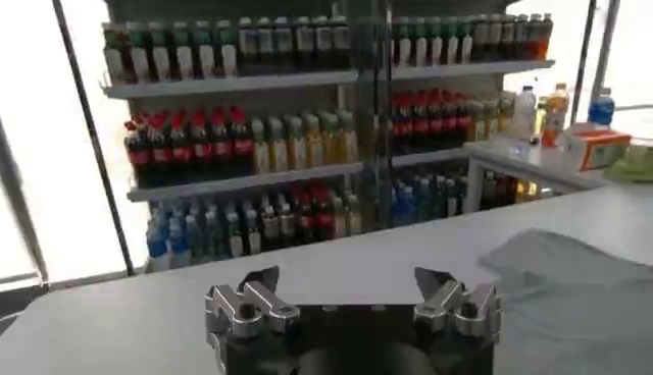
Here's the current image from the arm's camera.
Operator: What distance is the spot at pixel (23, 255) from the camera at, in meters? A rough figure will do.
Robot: The spot at pixel (23, 255) sits about 1.77 m away.
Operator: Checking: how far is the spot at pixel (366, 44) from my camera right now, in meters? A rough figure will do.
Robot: Roughly 1.22 m.
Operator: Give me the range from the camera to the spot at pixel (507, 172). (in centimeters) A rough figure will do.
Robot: Approximately 117 cm.
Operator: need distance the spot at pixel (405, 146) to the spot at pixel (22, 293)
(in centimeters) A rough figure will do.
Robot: Roughly 215 cm.
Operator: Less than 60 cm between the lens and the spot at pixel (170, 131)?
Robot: No
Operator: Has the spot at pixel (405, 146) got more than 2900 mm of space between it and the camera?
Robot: No
